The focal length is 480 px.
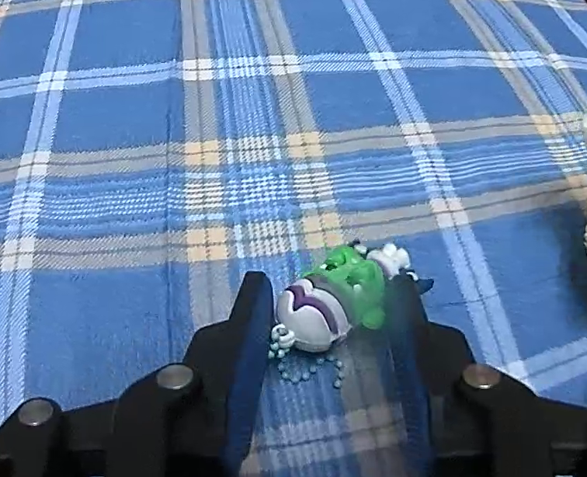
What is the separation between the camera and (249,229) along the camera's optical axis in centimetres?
15.7

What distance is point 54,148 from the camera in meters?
0.166

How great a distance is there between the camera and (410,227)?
16.3cm

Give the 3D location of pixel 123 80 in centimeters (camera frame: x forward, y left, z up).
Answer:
(18.7, 7.4, 6.5)

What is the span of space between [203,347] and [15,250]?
0.308 ft

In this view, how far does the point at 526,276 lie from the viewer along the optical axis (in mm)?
155

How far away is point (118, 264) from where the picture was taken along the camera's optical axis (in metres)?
0.147

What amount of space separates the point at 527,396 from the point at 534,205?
121mm

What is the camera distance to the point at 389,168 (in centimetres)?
17.5

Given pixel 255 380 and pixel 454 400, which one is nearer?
pixel 454 400

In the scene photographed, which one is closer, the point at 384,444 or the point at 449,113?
the point at 384,444

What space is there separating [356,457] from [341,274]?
53 mm

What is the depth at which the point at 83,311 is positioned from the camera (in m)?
0.137

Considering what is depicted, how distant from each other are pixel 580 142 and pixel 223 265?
0.171 m

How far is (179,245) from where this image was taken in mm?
152

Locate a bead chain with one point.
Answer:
(314,364)

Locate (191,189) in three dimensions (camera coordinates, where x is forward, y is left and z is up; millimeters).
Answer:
(163, 36, 16)

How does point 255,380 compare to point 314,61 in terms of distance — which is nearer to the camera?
point 255,380
